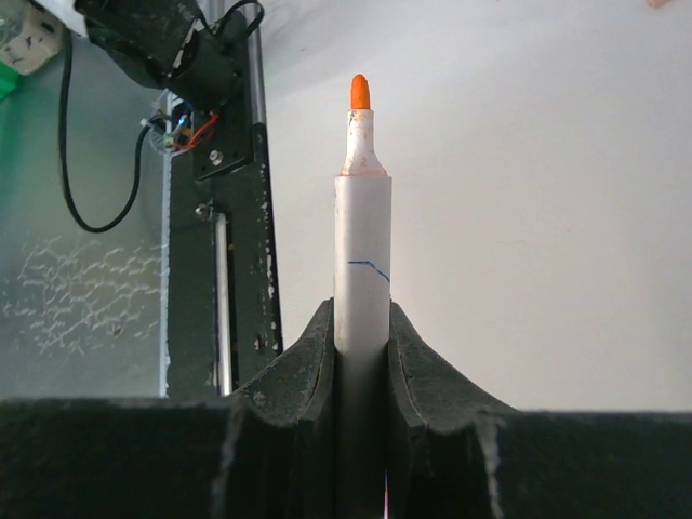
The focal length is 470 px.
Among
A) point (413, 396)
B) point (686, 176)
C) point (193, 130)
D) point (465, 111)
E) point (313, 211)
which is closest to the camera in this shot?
point (413, 396)

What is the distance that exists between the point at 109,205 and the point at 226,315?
0.762 feet

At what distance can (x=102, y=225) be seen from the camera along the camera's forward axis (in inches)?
21.05

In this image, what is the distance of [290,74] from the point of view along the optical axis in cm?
46.8

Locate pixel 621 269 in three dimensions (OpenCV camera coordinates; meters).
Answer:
(0.171, 0.006, 0.280)

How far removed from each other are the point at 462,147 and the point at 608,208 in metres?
0.114

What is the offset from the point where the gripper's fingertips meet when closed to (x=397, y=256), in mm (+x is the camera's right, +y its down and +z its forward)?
(34, -19, 206)

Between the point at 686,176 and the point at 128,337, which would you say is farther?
the point at 128,337

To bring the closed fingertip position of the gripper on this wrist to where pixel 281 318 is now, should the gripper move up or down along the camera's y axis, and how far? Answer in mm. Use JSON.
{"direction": "down", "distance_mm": 32}

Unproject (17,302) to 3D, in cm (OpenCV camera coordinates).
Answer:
(-39.2, 5.1, 57.0)

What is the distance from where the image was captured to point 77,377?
1.580 feet

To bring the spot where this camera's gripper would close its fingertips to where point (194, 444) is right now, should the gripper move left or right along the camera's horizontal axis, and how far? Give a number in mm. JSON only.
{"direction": "left", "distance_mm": 16}

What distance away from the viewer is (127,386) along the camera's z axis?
44.6 cm

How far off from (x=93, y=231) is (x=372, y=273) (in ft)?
1.709

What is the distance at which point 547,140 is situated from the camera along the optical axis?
1.068 ft

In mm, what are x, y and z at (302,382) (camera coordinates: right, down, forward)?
(-8, 23, 86)

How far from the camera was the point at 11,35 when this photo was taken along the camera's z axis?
66.0 centimetres

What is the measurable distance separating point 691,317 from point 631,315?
30mm

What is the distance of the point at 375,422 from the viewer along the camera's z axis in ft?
0.327

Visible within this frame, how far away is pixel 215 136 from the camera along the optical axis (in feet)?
1.569

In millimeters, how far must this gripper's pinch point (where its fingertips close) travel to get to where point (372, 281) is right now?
53

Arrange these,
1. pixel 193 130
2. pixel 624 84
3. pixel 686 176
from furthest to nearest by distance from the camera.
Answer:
1. pixel 193 130
2. pixel 624 84
3. pixel 686 176

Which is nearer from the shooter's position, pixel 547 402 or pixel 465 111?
pixel 547 402

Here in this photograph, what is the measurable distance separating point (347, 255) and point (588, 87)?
30.8 cm

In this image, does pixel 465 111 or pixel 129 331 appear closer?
pixel 465 111

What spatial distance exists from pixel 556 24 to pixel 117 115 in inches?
19.83

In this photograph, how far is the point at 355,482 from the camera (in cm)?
9.8
